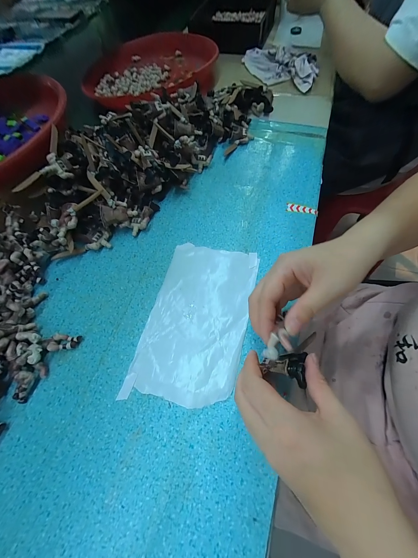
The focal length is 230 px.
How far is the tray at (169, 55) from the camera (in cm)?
48.4
